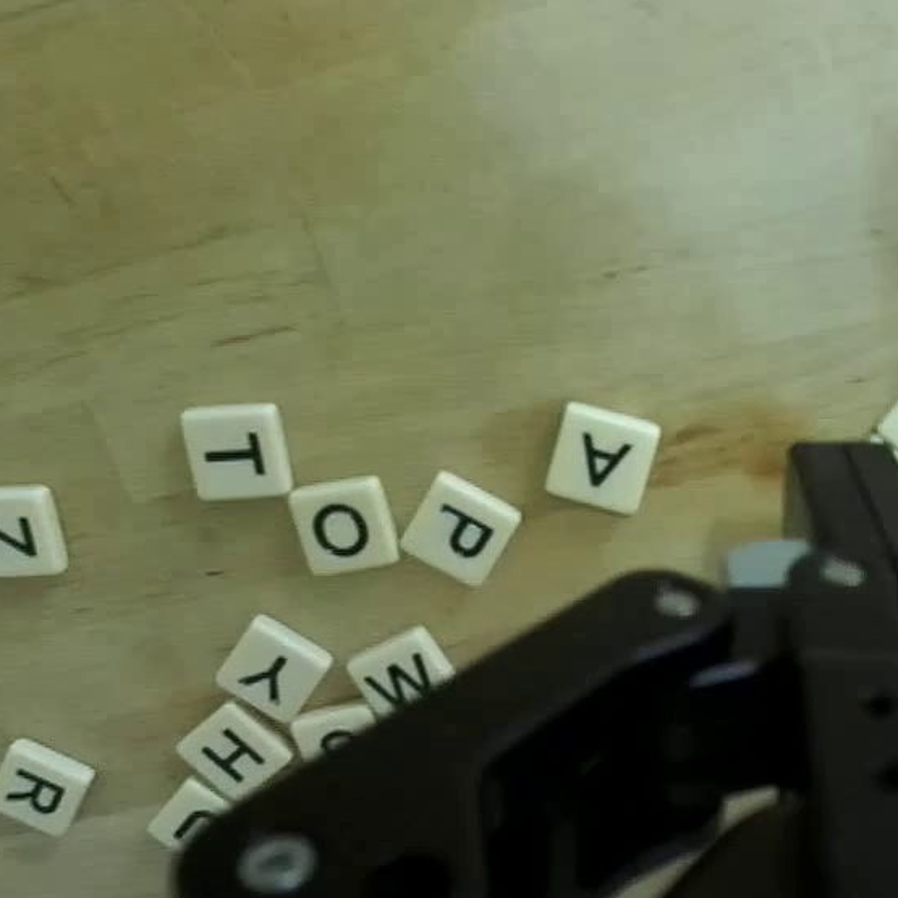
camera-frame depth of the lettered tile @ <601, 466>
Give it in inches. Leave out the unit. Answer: 9
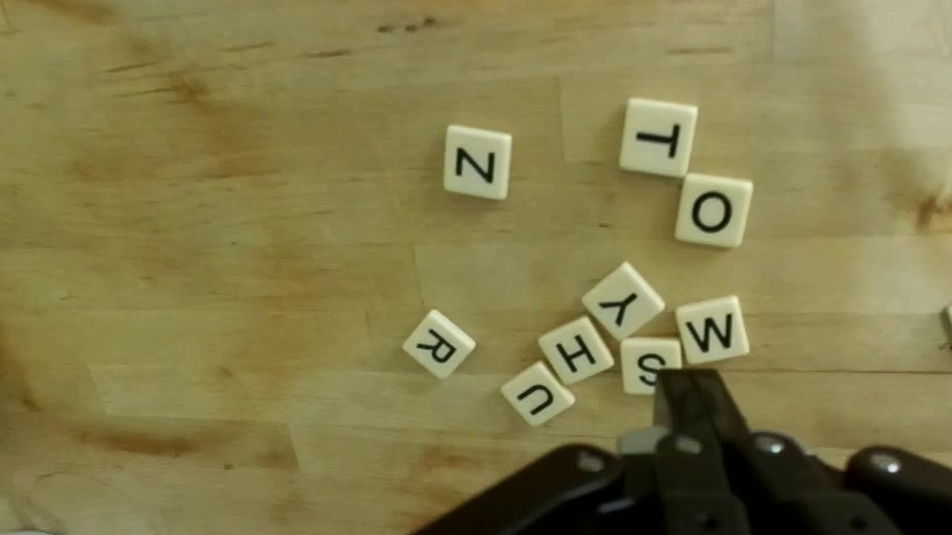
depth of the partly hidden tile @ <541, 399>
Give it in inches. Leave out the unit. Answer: 9
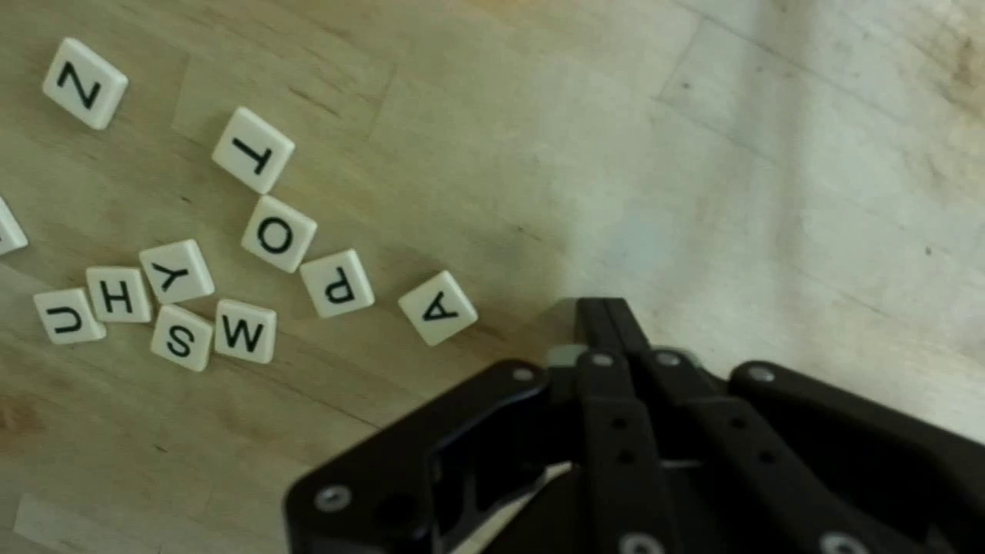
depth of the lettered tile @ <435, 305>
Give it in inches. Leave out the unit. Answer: 7
